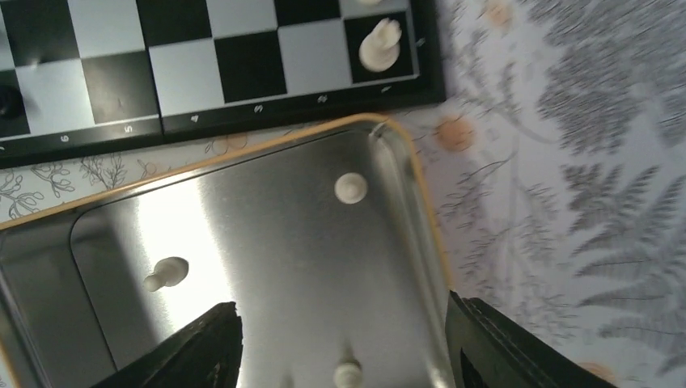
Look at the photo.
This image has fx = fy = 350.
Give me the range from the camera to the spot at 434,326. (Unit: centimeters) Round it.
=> Estimated at 20 cm.
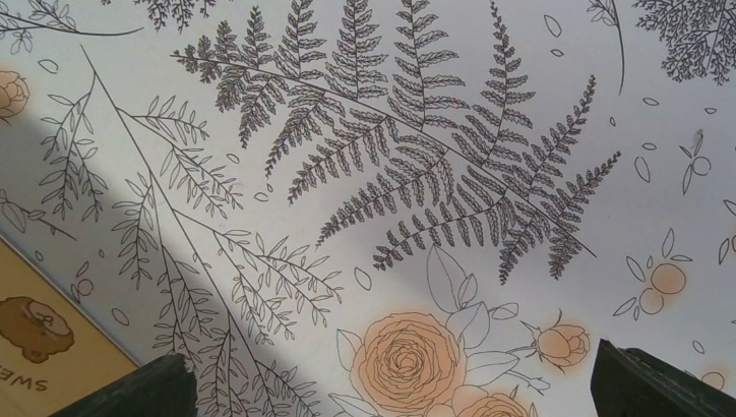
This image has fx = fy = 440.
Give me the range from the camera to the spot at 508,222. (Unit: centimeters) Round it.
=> Estimated at 15 cm.
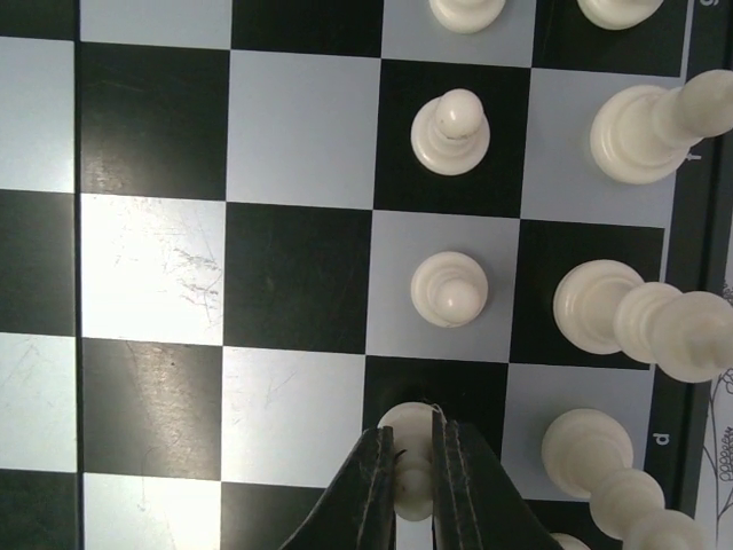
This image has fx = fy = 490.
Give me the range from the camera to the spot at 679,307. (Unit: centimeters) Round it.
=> Estimated at 6 cm.
